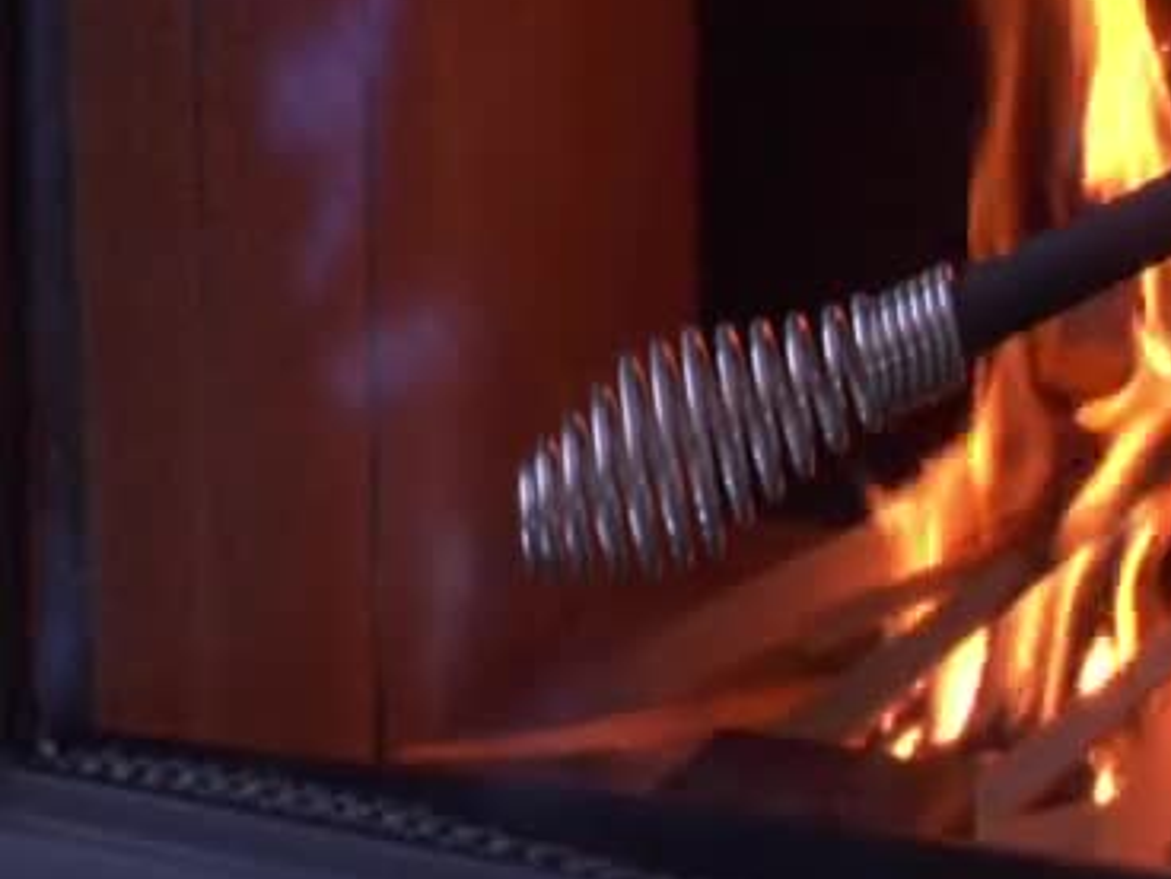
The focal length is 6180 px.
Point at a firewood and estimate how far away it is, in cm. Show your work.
Pixel: (615, 730)
Edge pixels: (402, 762), (809, 689)
Apparent size = √((809 − 402)² + (762 − 689)²) = 413 px
Physical size ≈ 10.3 cm
Depth = focal length × physical size / apparent size = 6180 × 10.3 / 413 = 154.1 cm
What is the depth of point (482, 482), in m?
1.565
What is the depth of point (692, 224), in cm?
158.0
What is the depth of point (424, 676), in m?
1.581
